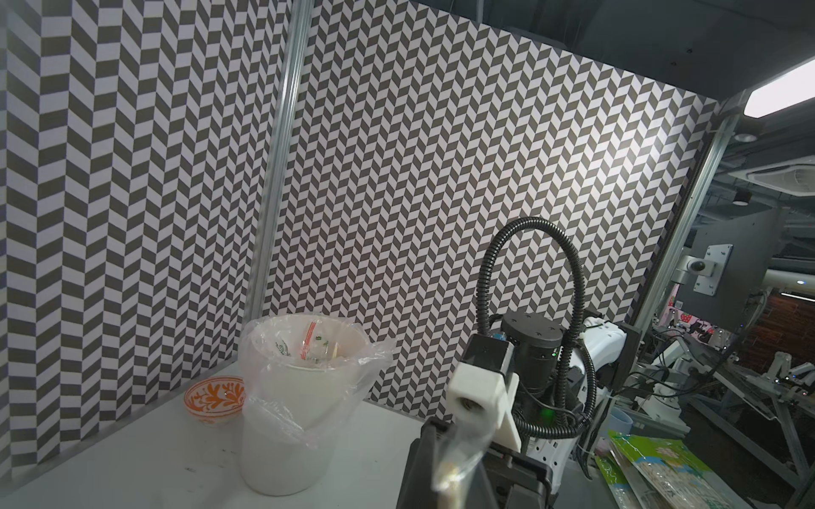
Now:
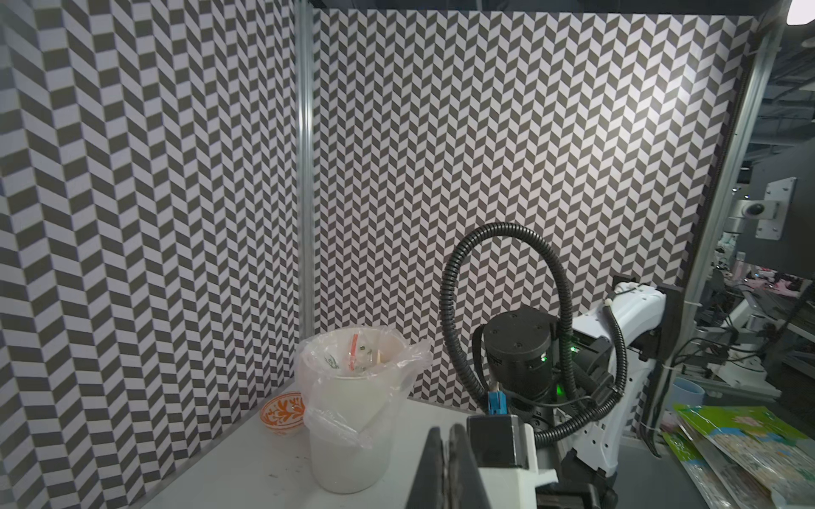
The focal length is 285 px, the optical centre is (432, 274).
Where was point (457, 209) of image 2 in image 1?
[438, 213]
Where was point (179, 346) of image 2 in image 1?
[92, 304]
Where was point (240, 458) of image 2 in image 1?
[150, 446]
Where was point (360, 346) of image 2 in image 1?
[316, 336]
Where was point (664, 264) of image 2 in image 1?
[617, 300]
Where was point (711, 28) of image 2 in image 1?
[684, 101]
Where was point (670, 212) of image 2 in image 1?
[630, 255]
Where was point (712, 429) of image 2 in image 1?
[639, 457]
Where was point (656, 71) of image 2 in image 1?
[636, 127]
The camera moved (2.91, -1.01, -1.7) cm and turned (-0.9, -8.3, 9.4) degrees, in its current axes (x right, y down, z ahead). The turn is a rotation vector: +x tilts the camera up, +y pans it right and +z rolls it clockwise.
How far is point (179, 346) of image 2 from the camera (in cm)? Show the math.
In image 1: (92, 304)
Lens distortion: small
Without the rotation = (92, 304) rotated by (0.9, 8.3, -9.4) degrees = (186, 340)
Disparity in x = 186 - 179 = 7 px, too small to triangulate
Estimated depth ≈ 51.6 cm
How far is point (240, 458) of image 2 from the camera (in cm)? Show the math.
In image 1: (150, 446)
Lens distortion: small, but non-square pixels can throw off triangulation
Estimated depth ≈ 56.6 cm
